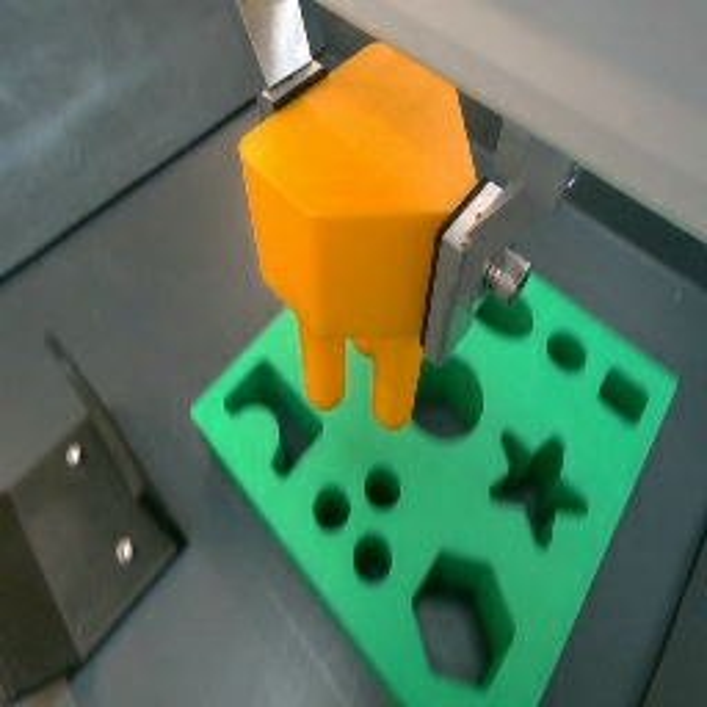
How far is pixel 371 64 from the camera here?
141mm

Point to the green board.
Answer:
(468, 501)

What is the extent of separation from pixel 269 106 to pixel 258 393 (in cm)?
20.0

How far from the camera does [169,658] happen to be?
10.36 inches

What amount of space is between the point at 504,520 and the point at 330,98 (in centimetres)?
19.6

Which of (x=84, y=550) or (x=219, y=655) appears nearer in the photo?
(x=219, y=655)

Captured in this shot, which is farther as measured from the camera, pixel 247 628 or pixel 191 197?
pixel 191 197

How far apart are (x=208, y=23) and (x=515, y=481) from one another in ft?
1.603

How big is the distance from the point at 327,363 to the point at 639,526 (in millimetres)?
250

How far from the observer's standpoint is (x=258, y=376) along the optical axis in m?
0.303

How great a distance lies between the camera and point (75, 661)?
0.256m

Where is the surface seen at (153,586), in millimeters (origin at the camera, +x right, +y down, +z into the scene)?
(-127, 116, 282)

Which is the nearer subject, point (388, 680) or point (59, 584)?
point (388, 680)

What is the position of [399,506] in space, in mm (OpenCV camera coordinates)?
(31, 67, 249)

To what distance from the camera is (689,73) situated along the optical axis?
0.176ft

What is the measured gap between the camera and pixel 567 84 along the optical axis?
6.4 centimetres

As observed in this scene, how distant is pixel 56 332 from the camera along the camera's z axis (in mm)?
378

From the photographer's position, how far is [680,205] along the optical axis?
0.061m
